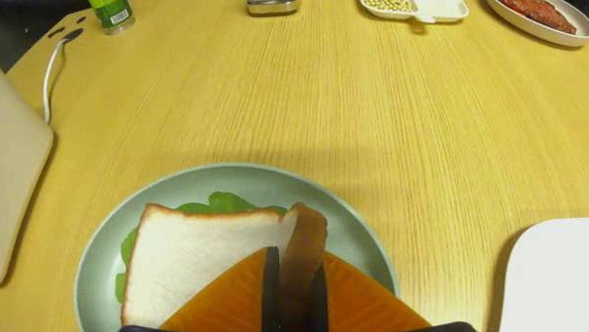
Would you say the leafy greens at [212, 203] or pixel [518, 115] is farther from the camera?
Pixel [518, 115].
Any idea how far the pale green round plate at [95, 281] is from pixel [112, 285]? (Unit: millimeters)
12 millimeters.
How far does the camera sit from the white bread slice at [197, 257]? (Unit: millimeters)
164 millimeters.
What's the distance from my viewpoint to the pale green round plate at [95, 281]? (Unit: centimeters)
17.3 centimeters.
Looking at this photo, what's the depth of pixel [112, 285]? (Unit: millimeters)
180 millimeters.
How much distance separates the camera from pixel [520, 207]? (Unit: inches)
7.8 inches.
